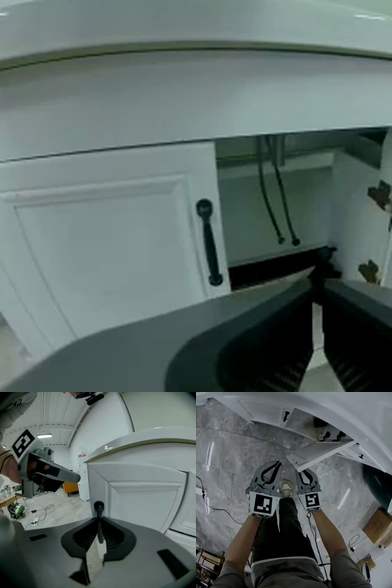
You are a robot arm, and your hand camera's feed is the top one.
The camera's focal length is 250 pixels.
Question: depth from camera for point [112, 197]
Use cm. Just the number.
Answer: 31.1

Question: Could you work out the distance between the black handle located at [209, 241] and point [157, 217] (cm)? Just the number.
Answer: 6.7

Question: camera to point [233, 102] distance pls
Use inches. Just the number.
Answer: 10.2

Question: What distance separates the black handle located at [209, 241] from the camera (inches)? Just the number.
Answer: 12.2

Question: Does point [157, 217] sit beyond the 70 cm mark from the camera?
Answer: no

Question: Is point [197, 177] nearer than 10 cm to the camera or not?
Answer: no

